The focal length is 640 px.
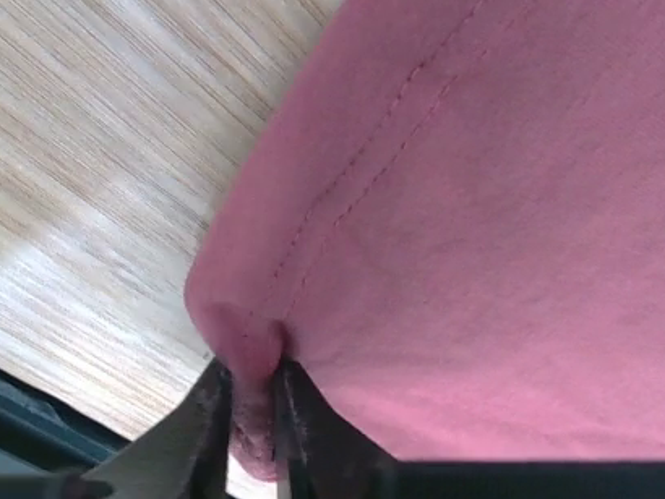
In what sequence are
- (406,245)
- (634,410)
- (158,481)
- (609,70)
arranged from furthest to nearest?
(634,410)
(406,245)
(609,70)
(158,481)

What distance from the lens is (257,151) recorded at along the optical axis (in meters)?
0.109

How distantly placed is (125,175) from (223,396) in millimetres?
45

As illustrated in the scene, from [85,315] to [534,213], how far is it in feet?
0.311

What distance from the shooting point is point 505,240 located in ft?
0.402

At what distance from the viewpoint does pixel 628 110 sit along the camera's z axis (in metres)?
0.107

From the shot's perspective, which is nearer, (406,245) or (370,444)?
(370,444)

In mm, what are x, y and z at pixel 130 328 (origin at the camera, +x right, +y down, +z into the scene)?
(-46, 18, 139)

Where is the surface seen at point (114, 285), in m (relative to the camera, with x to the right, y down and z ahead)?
(-0.046, 0.008, 0.131)

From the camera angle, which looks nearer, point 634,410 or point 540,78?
point 540,78

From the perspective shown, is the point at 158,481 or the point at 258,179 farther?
the point at 258,179

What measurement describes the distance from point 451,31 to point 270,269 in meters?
0.053

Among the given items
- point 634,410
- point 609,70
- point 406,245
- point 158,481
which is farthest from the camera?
point 634,410

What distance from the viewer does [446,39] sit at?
0.325ft

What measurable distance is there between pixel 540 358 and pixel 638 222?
37 millimetres

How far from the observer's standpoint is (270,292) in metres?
0.127

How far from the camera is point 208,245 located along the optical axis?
12.2 centimetres

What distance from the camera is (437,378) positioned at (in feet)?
0.477

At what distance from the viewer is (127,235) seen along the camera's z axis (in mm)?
122

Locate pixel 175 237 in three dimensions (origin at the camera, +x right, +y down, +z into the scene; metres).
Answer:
(-0.031, -0.002, 0.122)

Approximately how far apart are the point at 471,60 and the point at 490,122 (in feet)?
0.037

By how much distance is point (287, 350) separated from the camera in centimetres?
13.9

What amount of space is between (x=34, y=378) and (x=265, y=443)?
6.0 centimetres
